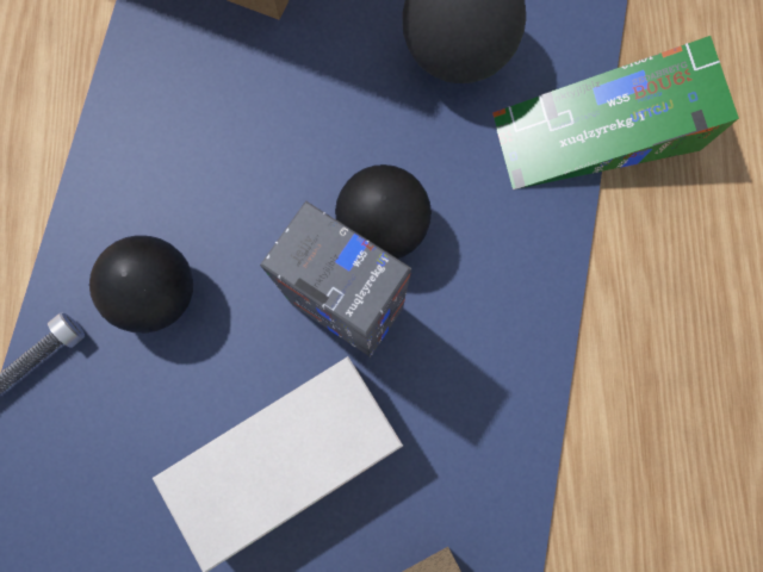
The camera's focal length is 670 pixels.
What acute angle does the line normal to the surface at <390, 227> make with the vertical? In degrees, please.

34

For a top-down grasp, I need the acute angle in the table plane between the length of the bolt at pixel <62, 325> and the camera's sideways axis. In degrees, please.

41

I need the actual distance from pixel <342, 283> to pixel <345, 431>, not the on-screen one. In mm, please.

74

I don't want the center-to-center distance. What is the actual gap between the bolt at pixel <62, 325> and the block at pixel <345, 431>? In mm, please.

73

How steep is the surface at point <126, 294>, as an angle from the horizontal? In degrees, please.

23

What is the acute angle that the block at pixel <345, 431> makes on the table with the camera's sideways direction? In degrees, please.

32

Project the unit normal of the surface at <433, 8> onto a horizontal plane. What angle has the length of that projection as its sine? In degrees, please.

39

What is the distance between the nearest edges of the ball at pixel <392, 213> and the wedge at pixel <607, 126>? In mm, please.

48

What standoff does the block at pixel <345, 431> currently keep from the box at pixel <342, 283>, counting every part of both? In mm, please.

7

